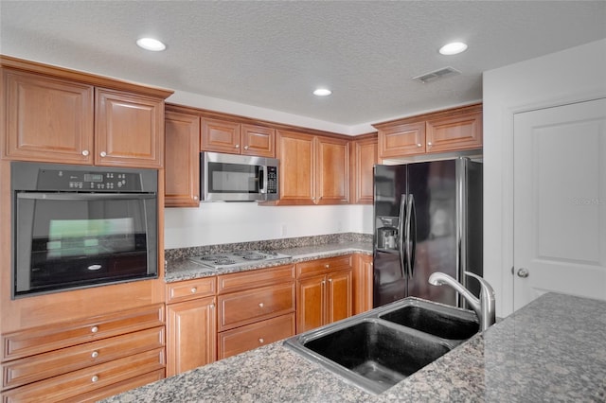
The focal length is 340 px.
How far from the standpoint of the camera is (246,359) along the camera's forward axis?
3.46 feet

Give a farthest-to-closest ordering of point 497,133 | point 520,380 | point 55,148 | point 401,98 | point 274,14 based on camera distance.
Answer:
1. point 401,98
2. point 497,133
3. point 55,148
4. point 274,14
5. point 520,380

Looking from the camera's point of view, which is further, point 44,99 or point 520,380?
point 44,99

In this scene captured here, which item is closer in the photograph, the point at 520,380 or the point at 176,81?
the point at 520,380

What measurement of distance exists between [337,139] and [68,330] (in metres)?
3.06

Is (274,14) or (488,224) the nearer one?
(274,14)

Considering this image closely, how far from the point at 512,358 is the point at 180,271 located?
7.51ft

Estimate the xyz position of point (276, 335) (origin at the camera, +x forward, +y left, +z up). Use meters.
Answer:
(3.07, 0.24, -1.20)

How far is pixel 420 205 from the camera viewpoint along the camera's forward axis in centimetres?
302

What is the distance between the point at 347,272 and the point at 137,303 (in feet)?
7.00

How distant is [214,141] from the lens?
9.96ft

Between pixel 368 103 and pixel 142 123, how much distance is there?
2058 mm

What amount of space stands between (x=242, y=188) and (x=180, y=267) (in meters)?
0.88

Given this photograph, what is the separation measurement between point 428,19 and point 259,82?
1.41 metres

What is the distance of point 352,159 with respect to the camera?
4145 mm

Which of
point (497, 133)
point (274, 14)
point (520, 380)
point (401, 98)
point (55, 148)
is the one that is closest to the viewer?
point (520, 380)

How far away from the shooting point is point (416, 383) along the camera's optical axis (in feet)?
2.67

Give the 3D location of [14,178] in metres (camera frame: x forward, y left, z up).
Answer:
(1.95, 1.63, 0.13)

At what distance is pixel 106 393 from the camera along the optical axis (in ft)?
7.27

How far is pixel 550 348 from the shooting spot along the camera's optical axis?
1.00 meters

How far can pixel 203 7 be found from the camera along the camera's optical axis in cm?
168

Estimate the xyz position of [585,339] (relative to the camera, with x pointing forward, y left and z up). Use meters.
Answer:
(1.08, -0.89, -0.43)

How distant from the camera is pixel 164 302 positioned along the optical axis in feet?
8.08
